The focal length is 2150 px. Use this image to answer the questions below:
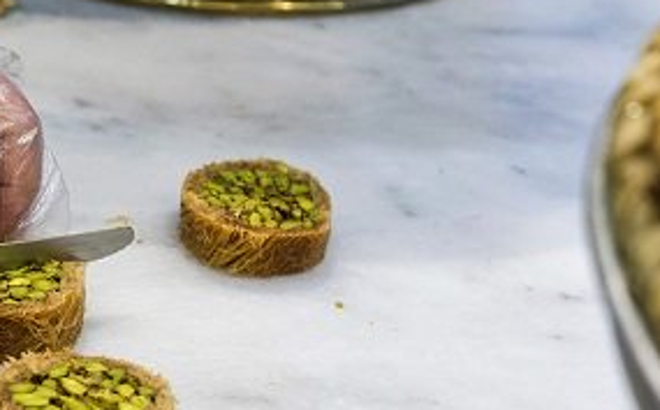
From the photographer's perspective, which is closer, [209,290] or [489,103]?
[209,290]

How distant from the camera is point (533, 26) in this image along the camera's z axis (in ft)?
4.79

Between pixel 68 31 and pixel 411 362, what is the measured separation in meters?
0.39

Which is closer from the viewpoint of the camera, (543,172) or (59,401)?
(59,401)

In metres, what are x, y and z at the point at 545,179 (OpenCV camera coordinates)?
(0.13, -0.01, 1.27)

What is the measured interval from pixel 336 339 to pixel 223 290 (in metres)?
0.07

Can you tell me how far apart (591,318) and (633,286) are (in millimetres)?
544

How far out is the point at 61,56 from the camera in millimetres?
1321

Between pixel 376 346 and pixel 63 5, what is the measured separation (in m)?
0.41

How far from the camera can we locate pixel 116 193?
3.87 feet

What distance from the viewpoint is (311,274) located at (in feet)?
3.72

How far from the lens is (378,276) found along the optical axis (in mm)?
1141

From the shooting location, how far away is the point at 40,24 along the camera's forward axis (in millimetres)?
1355

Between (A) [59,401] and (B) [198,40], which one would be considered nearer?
(A) [59,401]

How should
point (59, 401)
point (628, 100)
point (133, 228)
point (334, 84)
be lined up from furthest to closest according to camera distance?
point (334, 84), point (133, 228), point (59, 401), point (628, 100)

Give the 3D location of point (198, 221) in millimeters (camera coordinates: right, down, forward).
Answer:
(-68, 8, 1114)

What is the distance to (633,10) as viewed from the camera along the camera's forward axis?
151 centimetres

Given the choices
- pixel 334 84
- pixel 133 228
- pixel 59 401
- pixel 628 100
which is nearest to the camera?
pixel 628 100

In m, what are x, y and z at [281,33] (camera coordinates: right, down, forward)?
(-0.03, -0.11, 1.39)

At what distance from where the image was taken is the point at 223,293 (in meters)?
1.11

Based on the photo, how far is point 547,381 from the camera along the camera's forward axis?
1.08 metres

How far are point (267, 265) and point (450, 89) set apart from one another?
11.3 inches

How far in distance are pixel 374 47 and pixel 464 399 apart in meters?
0.39
